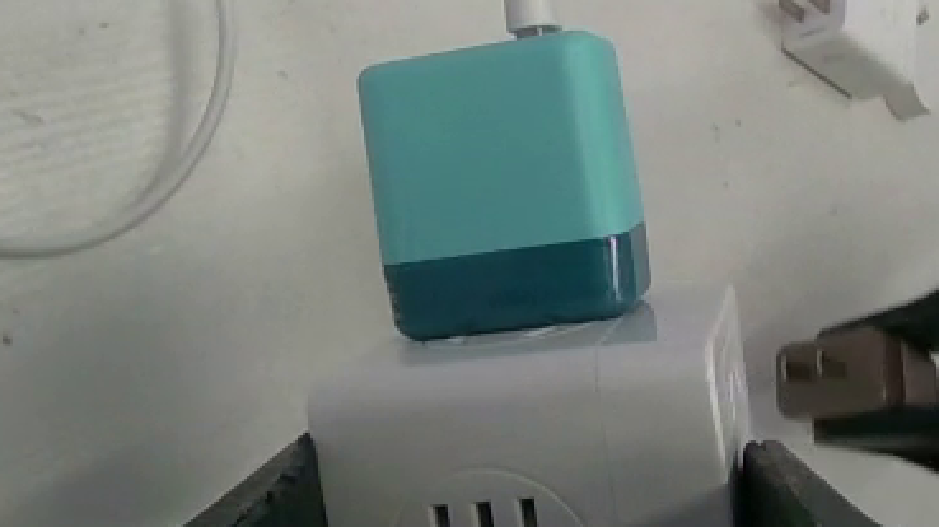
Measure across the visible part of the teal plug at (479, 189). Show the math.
True span ≈ 4.2 cm
Endpoints: (374, 206), (635, 166)
Span in pixels = √((635 − 374)² + (206 − 166)²) = 264 px
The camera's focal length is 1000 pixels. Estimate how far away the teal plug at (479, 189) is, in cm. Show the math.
Distance from the camera = focal length × true span ÷ span in pixels = 1000 × 4.2 ÷ 264 = 15.9 cm
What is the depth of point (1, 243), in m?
0.21
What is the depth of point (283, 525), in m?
0.12
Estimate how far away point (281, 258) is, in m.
0.26
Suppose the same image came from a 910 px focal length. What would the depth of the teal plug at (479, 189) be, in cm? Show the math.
Distance from the camera = focal length × true span ÷ span in pixels = 910 × 4.2 ÷ 264 = 14.5 cm
